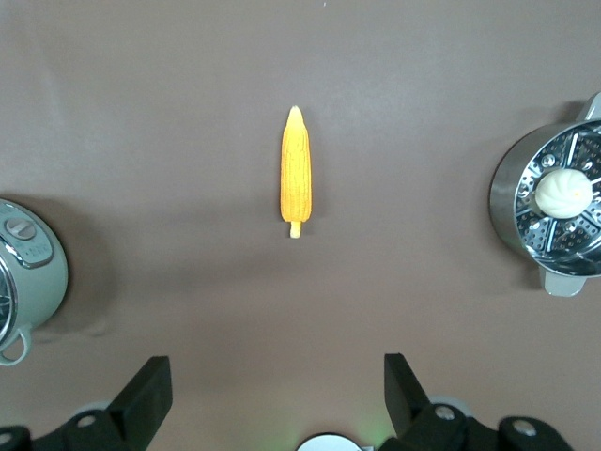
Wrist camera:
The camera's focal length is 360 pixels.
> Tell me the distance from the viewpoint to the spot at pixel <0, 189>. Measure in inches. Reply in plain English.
From the lens, the spot at pixel <0, 189> is about 24.6 in away.
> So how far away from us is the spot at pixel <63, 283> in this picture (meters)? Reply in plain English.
The spot at pixel <63, 283> has a depth from the camera of 0.619 m.
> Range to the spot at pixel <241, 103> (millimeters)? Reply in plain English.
The distance from the camera to the spot at pixel <241, 103> is 586 mm.
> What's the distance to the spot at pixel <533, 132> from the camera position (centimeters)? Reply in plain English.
From the viewpoint of this photo, the spot at pixel <533, 132> is 57.8 cm away.
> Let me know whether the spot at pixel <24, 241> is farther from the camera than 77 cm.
no
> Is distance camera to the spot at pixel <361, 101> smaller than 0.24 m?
no
